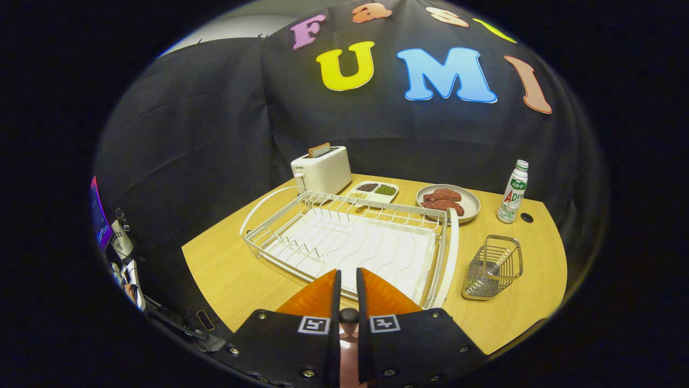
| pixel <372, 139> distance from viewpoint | 713 millimetres |
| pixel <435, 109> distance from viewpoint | 510 millimetres |
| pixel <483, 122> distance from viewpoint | 423 millimetres |
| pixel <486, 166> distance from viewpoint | 498 millimetres |
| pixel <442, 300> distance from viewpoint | 147 millimetres |
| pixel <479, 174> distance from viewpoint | 529 millimetres |
